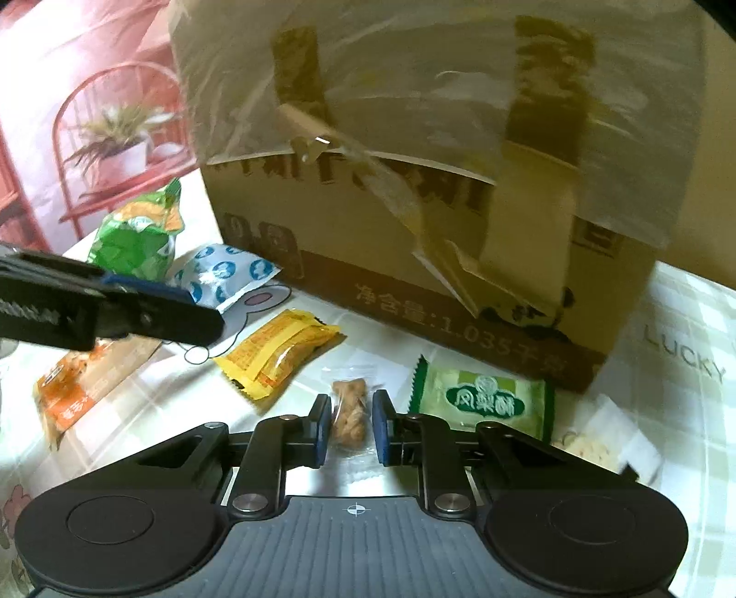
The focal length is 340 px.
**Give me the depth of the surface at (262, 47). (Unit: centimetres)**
12.2 centimetres

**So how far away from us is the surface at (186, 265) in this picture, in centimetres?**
23.8 centimetres

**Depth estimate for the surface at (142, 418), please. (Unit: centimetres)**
17.3 centimetres

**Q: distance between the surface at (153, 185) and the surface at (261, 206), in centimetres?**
81.2 centimetres

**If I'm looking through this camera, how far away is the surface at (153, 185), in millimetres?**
771 millimetres

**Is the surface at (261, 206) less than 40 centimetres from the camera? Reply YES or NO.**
YES

